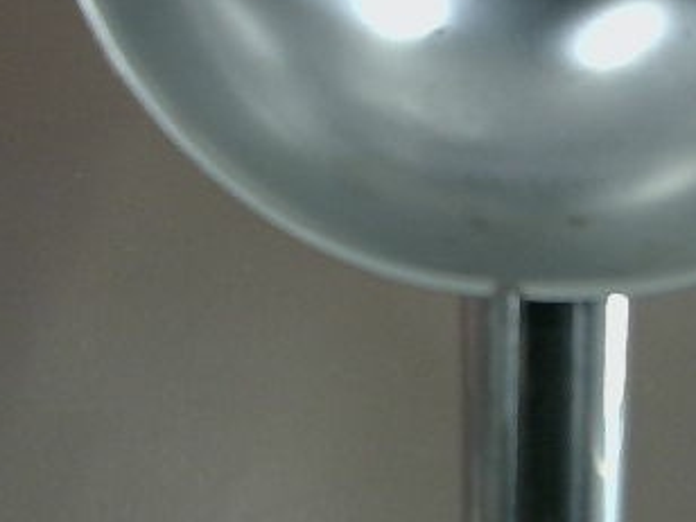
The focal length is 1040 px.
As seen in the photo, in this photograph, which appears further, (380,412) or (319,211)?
(380,412)

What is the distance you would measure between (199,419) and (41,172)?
10.1 cm

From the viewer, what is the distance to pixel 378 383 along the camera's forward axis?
374mm

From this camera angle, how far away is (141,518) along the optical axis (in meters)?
0.387

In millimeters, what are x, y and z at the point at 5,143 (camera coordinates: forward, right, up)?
(331, -105, 37)

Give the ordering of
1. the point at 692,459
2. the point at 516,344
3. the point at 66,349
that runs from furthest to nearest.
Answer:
1. the point at 692,459
2. the point at 66,349
3. the point at 516,344

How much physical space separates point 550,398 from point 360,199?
3.1cm

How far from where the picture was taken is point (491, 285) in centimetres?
11.0

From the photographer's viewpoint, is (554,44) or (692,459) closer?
(554,44)

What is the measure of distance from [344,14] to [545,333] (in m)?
0.048

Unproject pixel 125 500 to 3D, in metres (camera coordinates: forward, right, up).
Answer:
(0.384, -0.077, -0.083)

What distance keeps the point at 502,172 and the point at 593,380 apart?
2.8 centimetres

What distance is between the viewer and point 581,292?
109 millimetres

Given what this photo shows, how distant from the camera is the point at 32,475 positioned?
0.377 meters

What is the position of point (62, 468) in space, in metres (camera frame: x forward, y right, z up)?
(0.377, -0.097, -0.070)

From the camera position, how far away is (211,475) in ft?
1.256

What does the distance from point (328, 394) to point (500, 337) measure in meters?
0.266

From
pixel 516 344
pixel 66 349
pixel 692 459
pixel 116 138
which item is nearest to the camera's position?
pixel 516 344

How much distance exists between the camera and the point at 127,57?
0.389 ft

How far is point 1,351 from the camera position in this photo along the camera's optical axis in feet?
1.174

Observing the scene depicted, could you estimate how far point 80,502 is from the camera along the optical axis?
383 mm

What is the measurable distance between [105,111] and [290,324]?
9.4 cm

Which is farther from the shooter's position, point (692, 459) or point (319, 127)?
point (692, 459)
